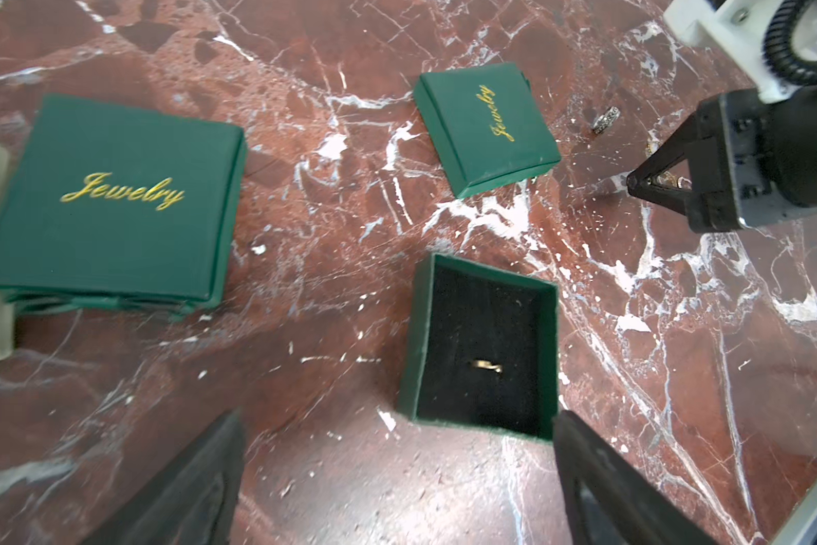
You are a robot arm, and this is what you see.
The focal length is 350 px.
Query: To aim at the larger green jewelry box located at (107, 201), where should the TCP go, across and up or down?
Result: Left: 0.129m, up: 0.032m.
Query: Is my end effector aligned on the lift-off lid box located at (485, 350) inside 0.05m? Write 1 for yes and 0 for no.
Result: 0
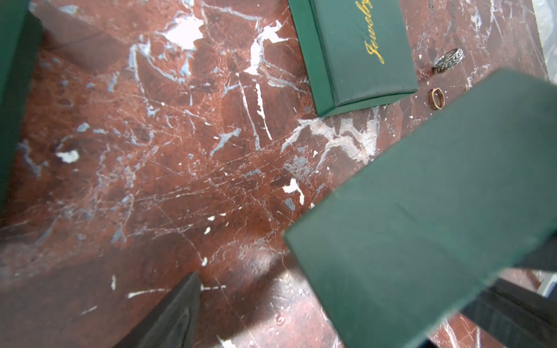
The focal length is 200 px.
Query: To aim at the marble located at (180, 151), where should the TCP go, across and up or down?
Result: Left: 0.050m, up: 0.052m.
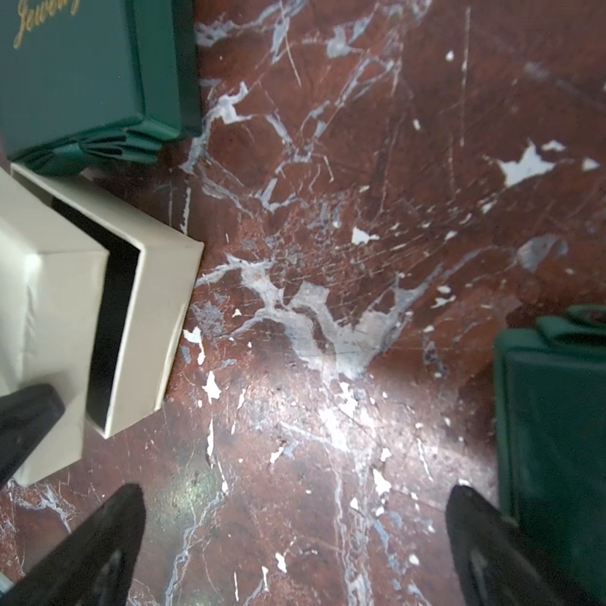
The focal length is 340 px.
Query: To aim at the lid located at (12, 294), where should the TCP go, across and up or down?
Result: Left: 0.083m, up: 0.045m.
